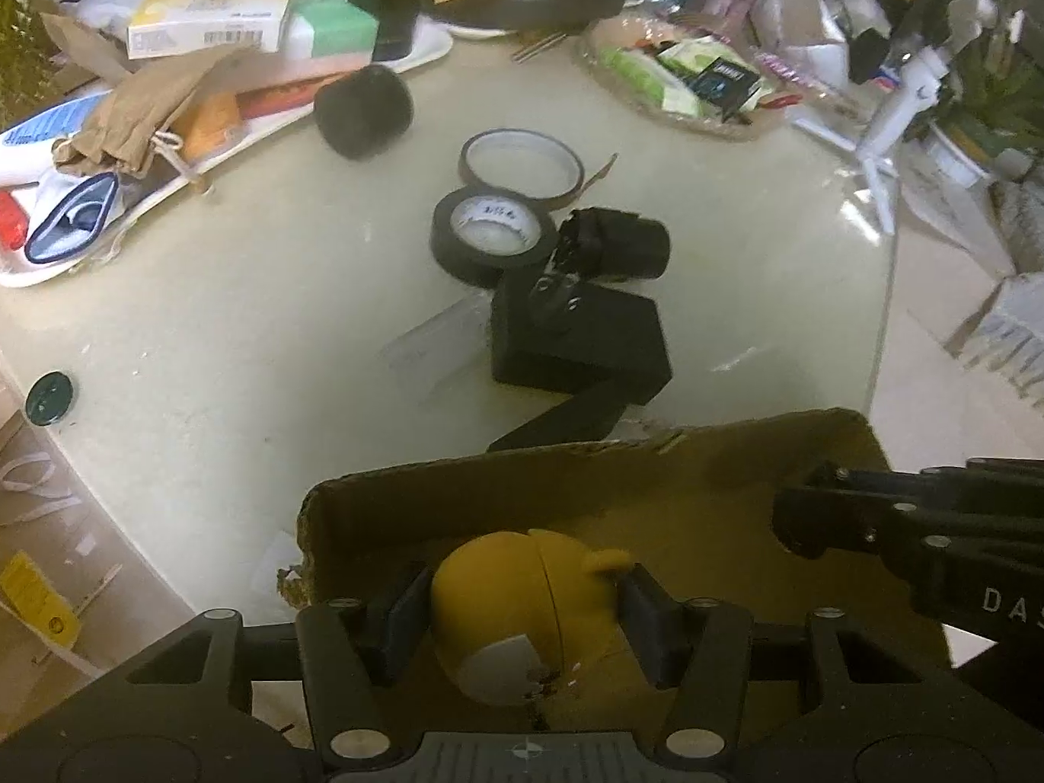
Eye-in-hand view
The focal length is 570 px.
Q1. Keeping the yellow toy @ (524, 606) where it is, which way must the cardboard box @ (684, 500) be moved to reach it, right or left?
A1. Left.

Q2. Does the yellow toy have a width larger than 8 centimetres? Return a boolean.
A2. False

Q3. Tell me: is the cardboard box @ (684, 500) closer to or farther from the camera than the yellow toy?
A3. Farther.

